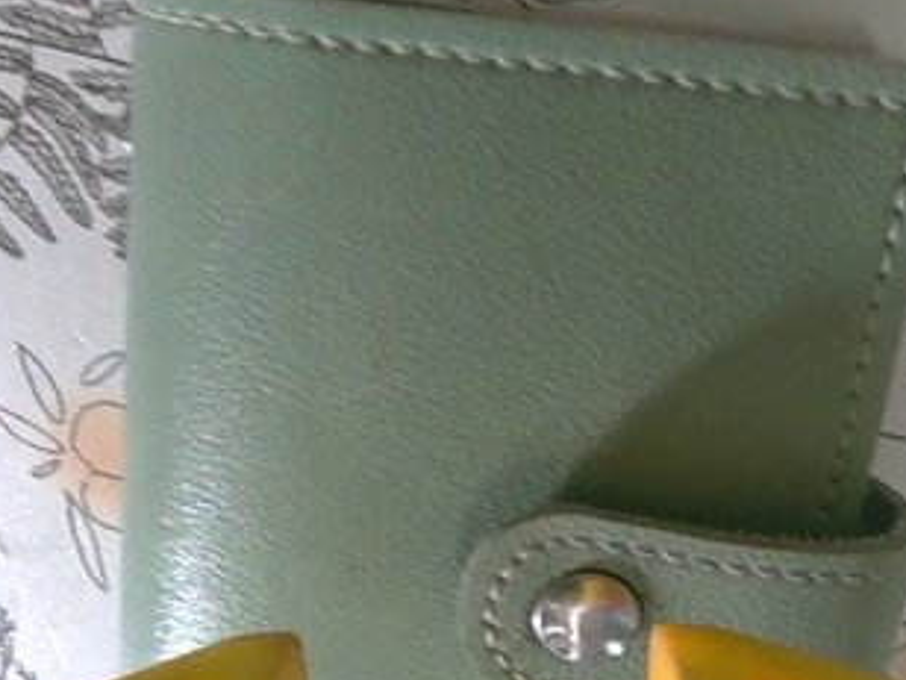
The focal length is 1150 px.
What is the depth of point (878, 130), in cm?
9.8
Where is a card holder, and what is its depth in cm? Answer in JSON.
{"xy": [519, 307], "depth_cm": 10.3}
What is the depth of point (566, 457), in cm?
10.6
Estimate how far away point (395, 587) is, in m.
0.112
